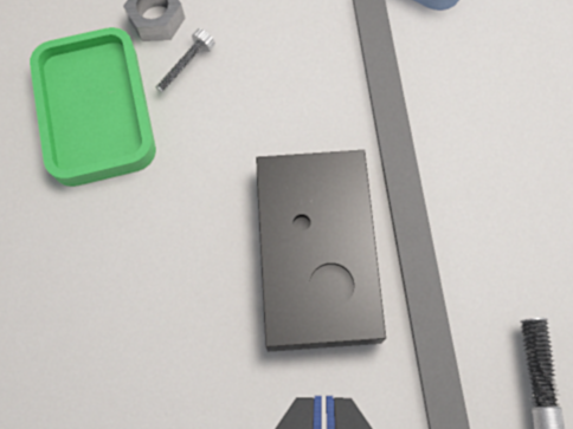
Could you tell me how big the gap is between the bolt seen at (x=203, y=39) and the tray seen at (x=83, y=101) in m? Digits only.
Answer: 0.006
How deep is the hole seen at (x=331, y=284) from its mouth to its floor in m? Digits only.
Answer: 0.004
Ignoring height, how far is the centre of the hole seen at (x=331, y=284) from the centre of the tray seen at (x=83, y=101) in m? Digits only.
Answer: 0.146
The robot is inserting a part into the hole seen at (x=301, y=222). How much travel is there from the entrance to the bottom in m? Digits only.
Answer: 0.005
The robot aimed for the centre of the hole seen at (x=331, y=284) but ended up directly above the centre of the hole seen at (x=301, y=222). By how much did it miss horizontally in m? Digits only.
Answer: 0.030
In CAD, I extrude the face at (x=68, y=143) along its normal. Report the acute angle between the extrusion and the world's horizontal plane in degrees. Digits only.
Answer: 90
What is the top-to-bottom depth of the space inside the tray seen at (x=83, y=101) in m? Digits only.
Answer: 0.008
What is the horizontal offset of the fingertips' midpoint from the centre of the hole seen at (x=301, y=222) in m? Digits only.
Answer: 0.081
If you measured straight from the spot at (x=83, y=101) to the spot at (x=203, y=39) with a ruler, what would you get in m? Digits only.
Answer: 0.066
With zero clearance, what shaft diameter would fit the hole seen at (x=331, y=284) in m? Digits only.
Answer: 0.019
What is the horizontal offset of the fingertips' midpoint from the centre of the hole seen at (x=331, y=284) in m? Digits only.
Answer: 0.054
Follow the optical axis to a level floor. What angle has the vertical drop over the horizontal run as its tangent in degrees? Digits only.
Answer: 73
